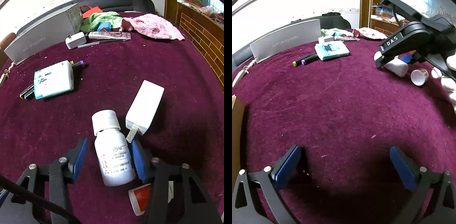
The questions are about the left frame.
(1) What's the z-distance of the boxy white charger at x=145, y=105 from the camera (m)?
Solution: 0.092 m.
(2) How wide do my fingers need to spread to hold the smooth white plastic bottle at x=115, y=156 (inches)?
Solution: 1.3 in.
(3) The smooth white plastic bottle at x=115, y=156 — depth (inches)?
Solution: 3.5 in.
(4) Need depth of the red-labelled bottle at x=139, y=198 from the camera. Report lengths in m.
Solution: 0.071 m.
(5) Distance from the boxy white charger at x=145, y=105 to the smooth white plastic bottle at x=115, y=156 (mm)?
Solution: 54 mm.
